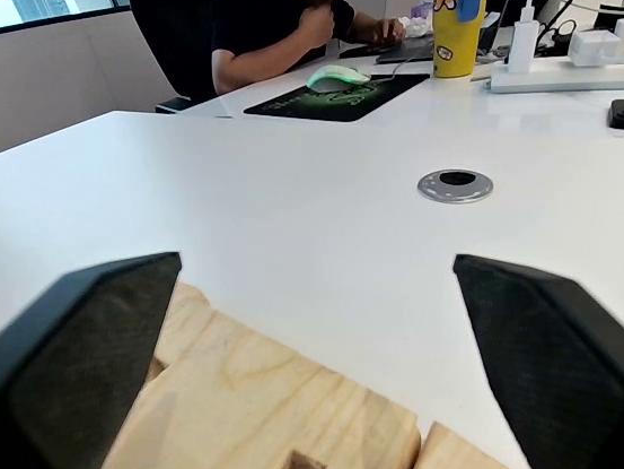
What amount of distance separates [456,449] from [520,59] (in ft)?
1.76

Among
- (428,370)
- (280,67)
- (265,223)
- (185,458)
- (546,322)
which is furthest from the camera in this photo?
(280,67)

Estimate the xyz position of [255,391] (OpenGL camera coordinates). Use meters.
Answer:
(-0.022, -0.062, -0.133)

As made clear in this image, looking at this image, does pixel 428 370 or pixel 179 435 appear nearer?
pixel 179 435

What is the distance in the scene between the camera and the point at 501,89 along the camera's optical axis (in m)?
0.50

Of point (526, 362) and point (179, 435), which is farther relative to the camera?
point (179, 435)

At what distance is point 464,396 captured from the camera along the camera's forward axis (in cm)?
14.2

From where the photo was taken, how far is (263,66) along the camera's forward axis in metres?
0.86

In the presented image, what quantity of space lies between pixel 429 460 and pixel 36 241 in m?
0.37

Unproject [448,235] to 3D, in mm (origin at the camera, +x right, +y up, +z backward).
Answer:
(94, -1, -238)

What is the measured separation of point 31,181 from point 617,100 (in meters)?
0.73

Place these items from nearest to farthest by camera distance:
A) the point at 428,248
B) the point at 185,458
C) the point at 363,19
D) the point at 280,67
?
1. the point at 185,458
2. the point at 428,248
3. the point at 280,67
4. the point at 363,19

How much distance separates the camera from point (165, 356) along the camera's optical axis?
0.501ft

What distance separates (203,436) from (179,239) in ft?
0.64

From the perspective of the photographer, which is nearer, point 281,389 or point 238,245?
point 281,389

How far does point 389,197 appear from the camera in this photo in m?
0.30

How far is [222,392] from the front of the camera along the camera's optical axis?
0.441 ft

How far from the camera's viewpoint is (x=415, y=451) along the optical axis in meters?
0.11

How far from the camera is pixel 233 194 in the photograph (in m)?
0.35

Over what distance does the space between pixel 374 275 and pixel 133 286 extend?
0.16 meters

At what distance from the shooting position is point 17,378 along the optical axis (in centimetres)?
4.6

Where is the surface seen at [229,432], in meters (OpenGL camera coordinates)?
(-0.030, -0.072, -0.121)

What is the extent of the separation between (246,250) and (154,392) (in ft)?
0.44
